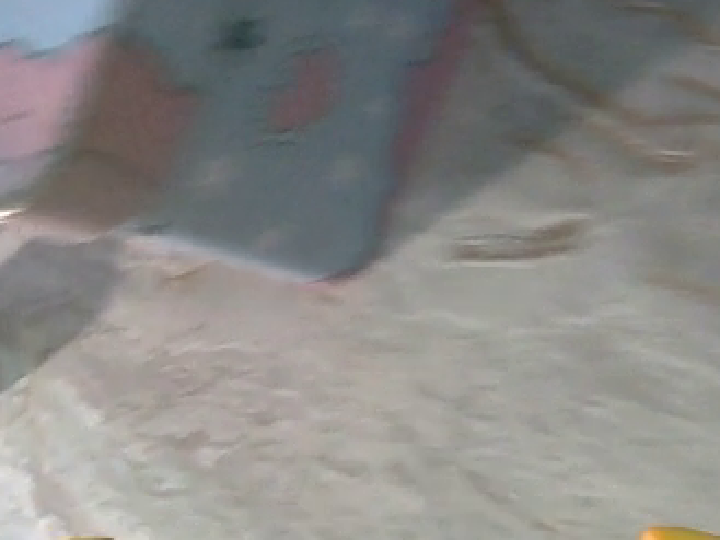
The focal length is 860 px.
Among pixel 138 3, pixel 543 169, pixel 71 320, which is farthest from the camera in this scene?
pixel 71 320

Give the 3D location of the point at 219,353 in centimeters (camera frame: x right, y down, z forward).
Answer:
(-2.9, 1.7, 18.0)

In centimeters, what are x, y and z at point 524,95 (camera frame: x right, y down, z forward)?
(2.9, -3.1, 15.2)

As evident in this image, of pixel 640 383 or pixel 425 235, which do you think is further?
pixel 425 235

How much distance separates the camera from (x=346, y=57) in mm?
138

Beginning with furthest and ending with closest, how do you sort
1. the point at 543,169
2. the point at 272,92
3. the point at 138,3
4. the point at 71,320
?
the point at 71,320
the point at 543,169
the point at 272,92
the point at 138,3

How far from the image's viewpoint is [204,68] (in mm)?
113

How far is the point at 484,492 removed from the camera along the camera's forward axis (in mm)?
143

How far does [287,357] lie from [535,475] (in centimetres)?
5.5

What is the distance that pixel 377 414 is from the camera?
0.515ft

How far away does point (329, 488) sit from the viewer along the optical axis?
0.160 metres

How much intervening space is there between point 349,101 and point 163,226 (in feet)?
0.132

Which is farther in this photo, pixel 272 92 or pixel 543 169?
pixel 543 169

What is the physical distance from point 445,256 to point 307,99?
0.040 metres

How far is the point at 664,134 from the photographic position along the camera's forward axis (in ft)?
0.450

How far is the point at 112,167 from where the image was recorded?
10.7 cm

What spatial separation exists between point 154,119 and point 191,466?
9.2cm

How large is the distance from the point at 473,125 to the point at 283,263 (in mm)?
43

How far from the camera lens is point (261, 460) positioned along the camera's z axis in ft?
0.555

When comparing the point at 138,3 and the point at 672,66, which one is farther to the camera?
the point at 672,66

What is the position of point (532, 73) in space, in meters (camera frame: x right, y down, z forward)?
(0.031, -0.035, 0.152)

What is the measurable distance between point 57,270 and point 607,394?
0.456 feet

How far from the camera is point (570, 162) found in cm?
14.5
